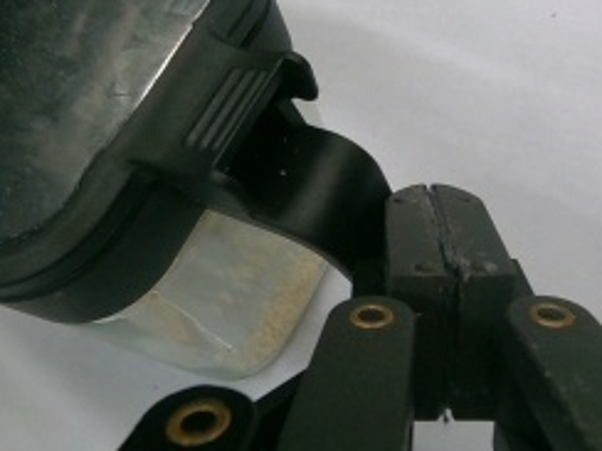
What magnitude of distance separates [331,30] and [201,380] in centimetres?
13.1

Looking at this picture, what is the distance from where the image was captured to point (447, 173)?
6.31 inches

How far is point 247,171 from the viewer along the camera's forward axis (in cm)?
8.9

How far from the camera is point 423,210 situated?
0.290 feet

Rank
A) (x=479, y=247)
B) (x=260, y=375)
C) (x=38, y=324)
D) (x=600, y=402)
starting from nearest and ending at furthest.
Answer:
(x=600, y=402) → (x=479, y=247) → (x=260, y=375) → (x=38, y=324)

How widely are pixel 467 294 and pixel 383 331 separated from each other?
0.047 ft

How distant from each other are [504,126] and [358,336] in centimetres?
12.0

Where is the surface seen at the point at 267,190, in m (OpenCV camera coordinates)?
(-0.005, -0.006, 0.089)

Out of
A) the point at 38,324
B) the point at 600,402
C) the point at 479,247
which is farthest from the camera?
the point at 38,324

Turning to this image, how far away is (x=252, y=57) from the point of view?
3.29 inches

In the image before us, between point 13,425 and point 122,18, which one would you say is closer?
point 122,18

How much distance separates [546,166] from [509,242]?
27mm

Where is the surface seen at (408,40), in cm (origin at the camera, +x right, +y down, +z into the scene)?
(3.9, -6.7, 18.8)

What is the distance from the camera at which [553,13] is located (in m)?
0.173

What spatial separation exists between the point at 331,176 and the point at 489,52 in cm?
11.5

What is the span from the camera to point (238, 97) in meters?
0.082

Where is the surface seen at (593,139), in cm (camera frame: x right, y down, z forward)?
(8.8, -2.6, 14.9)

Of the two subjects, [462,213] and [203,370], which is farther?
[203,370]

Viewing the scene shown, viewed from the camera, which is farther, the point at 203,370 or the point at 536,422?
the point at 203,370

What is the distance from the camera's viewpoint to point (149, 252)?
92mm

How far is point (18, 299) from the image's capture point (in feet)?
0.283

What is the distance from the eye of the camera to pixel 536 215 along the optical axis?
5.73 inches

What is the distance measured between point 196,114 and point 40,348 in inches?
5.06
